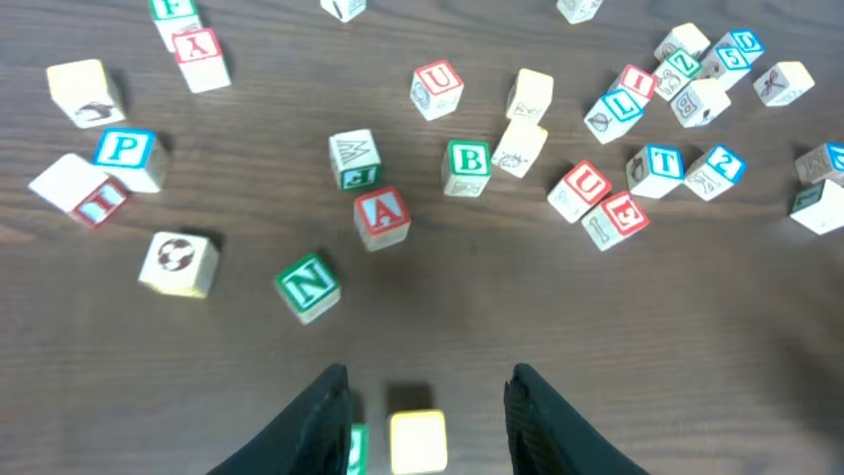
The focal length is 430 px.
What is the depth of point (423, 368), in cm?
28.0
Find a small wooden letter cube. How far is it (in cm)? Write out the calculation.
Pixel: (438, 83)
Edges: (425, 66), (448, 112)
Size in the image = sqrt((448 - 425)**2 + (112 - 66)**2) = 51 px
Physical size ~ 4.1 cm
Depth = focal length * physical size / size in the image = 430 * 4.1 / 51 = 34.6 cm
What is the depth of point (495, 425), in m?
0.27
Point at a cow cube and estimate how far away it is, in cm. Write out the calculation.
Pixel: (716, 170)
Edges: (699, 157), (730, 188)
Size in the image = sqrt((730 - 699)**2 + (188 - 157)**2) = 44 px
Physical size ~ 3.5 cm
Depth = focal length * physical size / size in the image = 430 * 3.5 / 44 = 34.2 cm
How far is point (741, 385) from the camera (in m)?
0.31
